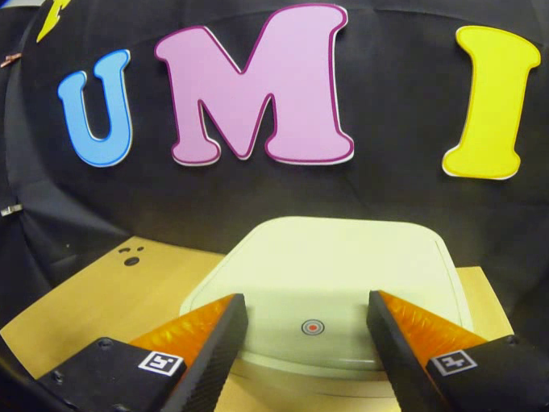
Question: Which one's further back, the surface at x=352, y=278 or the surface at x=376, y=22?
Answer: The surface at x=376, y=22.

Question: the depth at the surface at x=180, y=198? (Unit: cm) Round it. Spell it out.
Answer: Fifty-eight centimetres.

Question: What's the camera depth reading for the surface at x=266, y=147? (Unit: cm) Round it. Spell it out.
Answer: Forty-two centimetres.

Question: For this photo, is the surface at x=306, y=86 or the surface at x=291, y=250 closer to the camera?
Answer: The surface at x=291, y=250.

